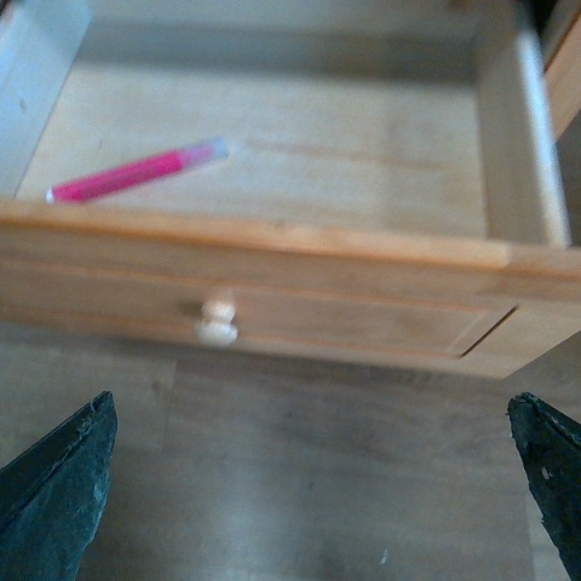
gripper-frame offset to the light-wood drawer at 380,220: 7.0 cm to the right, then 5.0 cm down, then 23.3 cm forward
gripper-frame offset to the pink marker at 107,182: 12.0 cm to the left, then 3.0 cm down, then 25.9 cm forward
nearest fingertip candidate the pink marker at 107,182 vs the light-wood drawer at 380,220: the light-wood drawer
